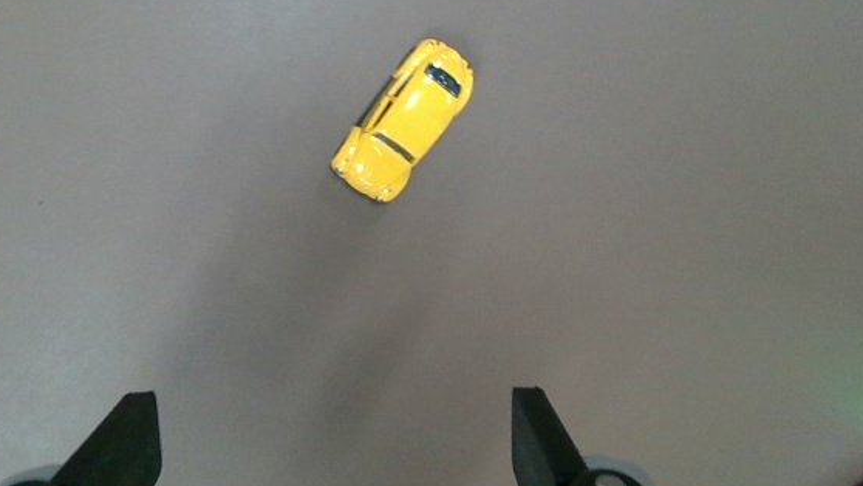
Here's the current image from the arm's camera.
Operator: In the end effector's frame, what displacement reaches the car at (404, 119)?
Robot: The car at (404, 119) is 2.9 cm to the right, 7.3 cm up and 21.0 cm forward.
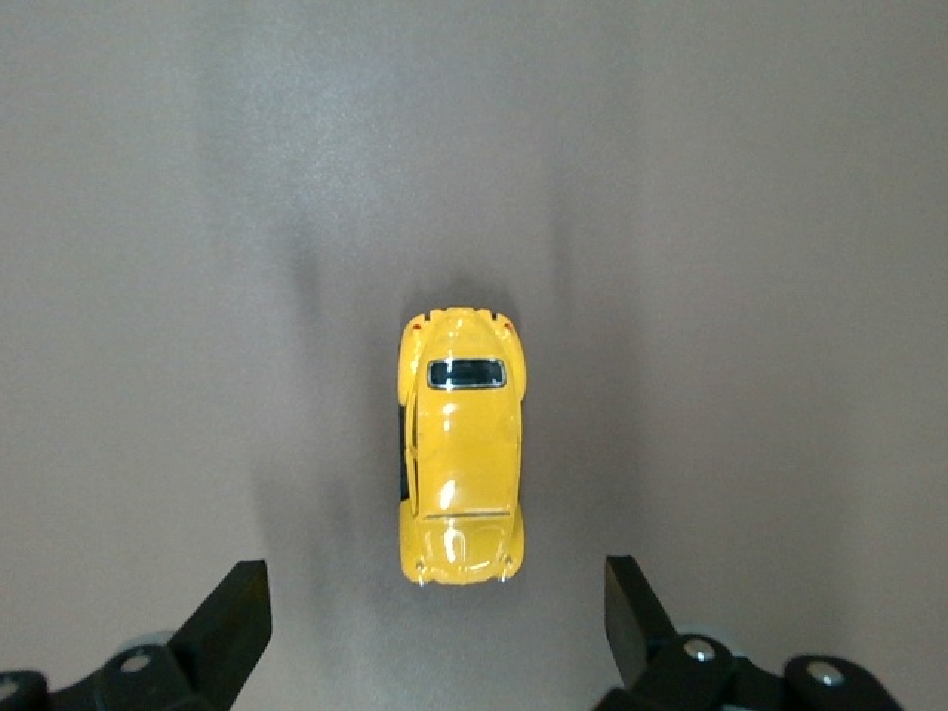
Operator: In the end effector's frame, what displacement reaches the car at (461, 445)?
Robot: The car at (461, 445) is 0.6 cm to the right, 2.5 cm up and 3.8 cm forward.
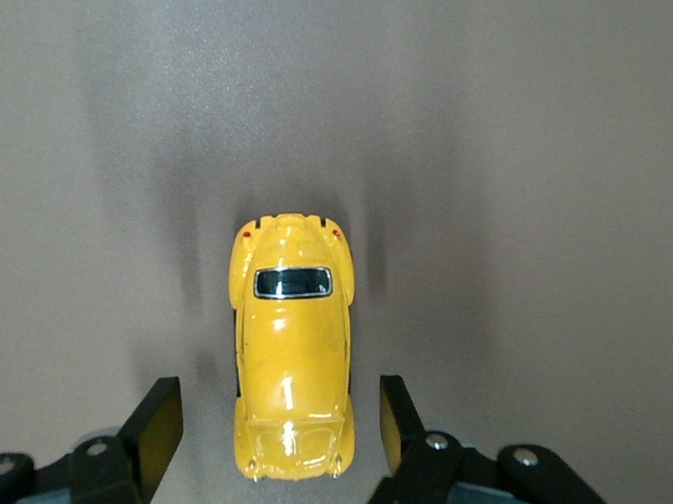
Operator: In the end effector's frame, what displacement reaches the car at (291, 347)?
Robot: The car at (291, 347) is 0.4 cm to the right, 1.8 cm up and 0.4 cm back.
